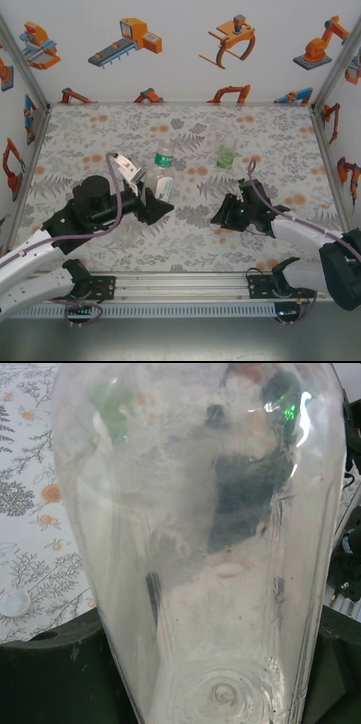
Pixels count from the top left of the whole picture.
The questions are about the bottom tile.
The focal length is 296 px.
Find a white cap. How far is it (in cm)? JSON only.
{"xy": [13, 602], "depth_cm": 32.8}
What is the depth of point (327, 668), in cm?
7.2
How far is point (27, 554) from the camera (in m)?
0.355
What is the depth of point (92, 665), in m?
0.073
